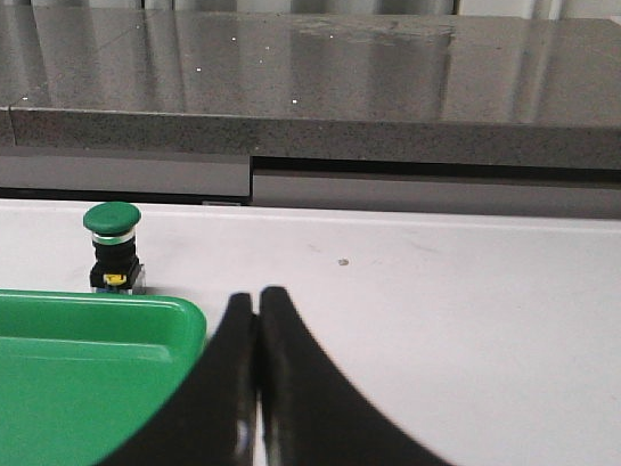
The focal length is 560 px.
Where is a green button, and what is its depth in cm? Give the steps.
Location: (111, 218)
Edges: (83, 218), (139, 218)
Size in pixels = 139 − 83 = 56 px
Actual size ≈ 3.7 cm
Distance from the camera = focal length × actual size / size in pixels = 560 × 3.7 / 56 = 37.0 cm
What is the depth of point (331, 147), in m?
0.52
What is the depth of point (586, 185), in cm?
53.1
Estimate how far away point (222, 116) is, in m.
0.51
